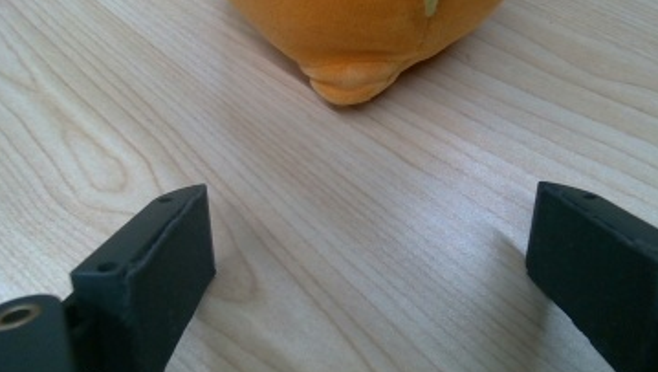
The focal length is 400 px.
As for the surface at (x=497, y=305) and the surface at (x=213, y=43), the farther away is the surface at (x=213, y=43).
